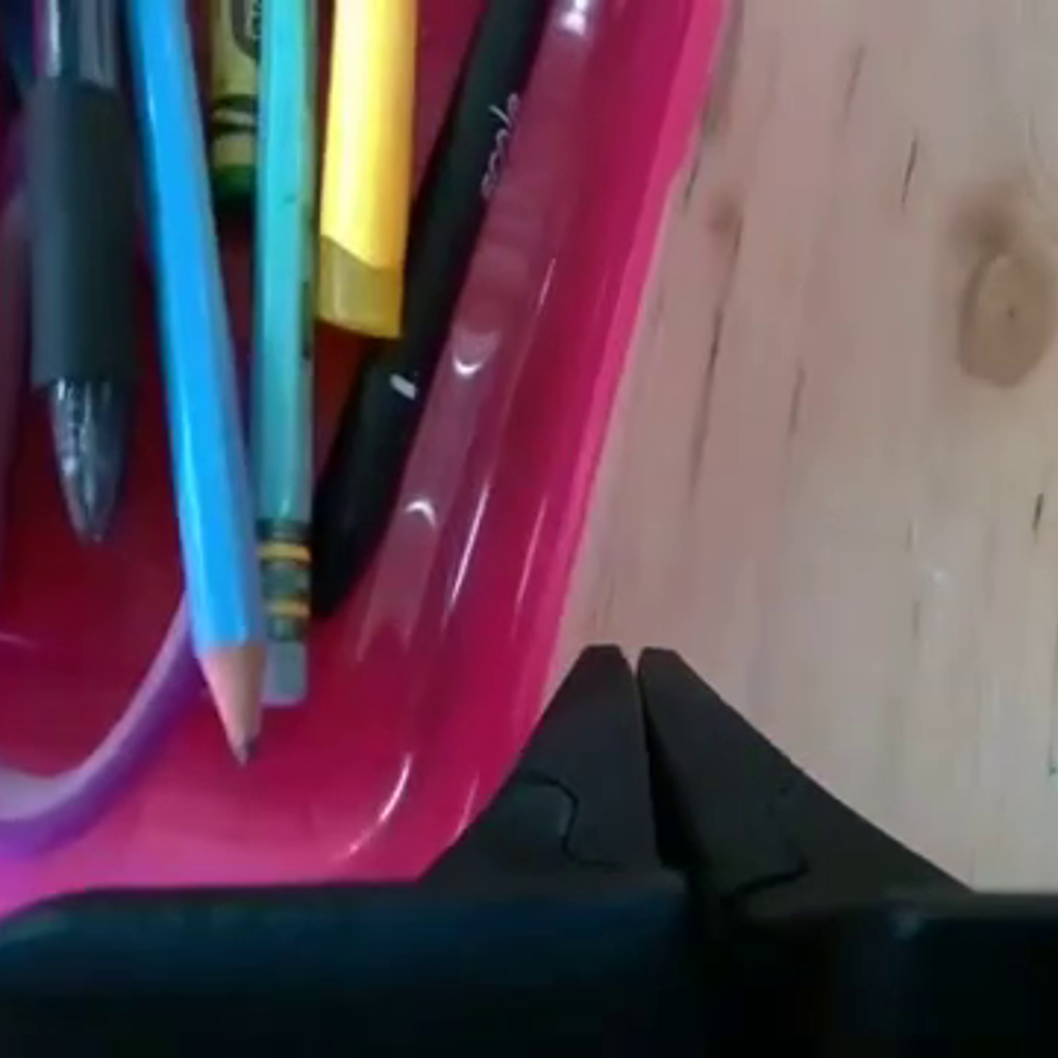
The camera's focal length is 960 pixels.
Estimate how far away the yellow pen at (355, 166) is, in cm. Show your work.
Actual span ≈ 1.0 cm
Edges: (325, 164), (410, 170)
Span in the image = sqrt((410 - 325)^2 + (170 - 164)^2) = 85 px
Depth = focal length * actual span / span in the image = 960 * 1.0 / 85 = 11.3 cm
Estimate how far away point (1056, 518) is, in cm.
15.2
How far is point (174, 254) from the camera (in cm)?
10.6
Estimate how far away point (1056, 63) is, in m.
0.175
